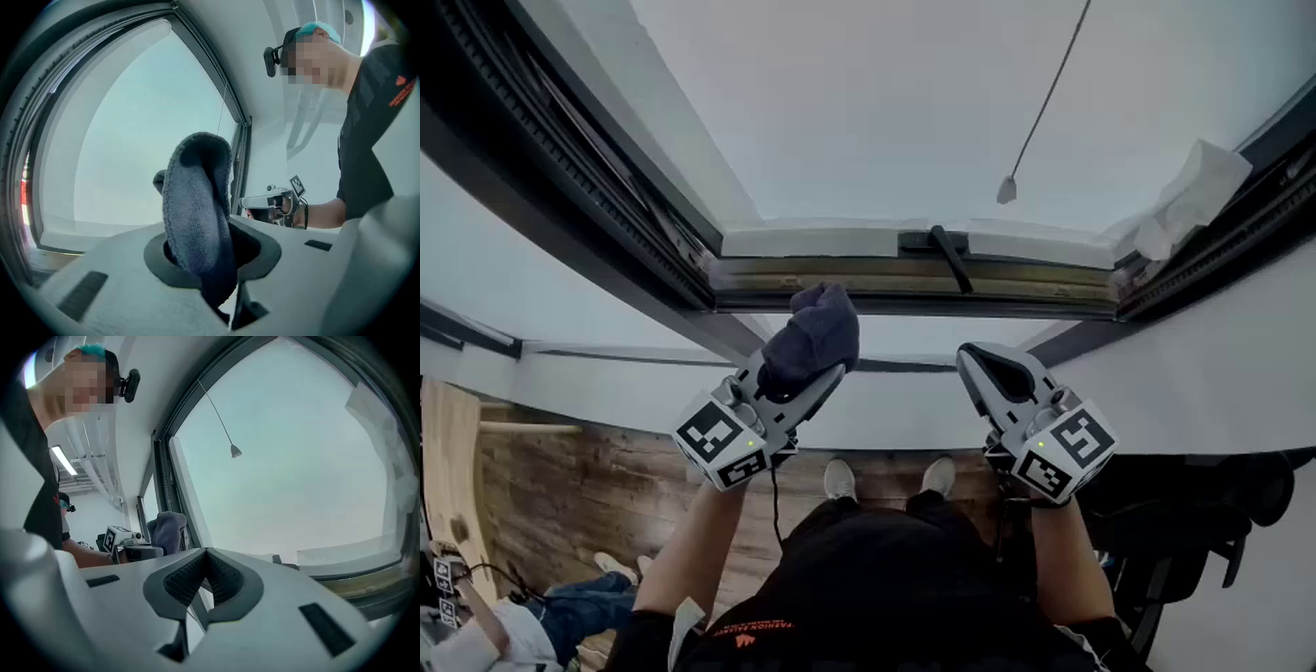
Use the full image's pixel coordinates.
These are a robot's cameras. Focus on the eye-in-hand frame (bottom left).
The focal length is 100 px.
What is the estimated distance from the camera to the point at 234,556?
0.269 ft

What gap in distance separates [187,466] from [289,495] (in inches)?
18.83

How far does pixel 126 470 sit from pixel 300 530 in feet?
4.300

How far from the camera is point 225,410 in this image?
1.022ft

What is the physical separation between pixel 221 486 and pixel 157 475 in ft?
1.162

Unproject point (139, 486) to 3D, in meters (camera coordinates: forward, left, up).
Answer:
(1.277, 1.031, 0.226)

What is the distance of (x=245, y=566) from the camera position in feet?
0.215

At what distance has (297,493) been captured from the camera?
0.228 metres

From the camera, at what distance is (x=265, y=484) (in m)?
0.290

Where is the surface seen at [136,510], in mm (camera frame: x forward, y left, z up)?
(2015, 1739, -212)

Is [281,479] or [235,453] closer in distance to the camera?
[235,453]

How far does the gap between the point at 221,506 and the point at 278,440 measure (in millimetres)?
319

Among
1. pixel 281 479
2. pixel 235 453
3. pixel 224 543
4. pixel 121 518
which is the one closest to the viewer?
pixel 235 453

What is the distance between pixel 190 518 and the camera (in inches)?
20.52

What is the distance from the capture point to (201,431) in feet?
1.359

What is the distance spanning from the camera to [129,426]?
40.4 centimetres

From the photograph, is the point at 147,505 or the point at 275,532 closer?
the point at 275,532
